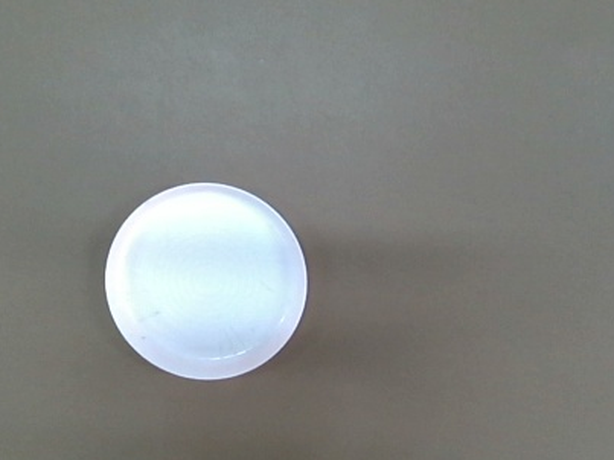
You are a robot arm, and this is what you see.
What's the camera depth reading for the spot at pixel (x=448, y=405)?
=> That's 58.4 centimetres.
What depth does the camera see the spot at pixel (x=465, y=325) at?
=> 57.7 centimetres, roughly.
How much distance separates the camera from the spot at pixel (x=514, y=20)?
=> About 54.7 centimetres from the camera.
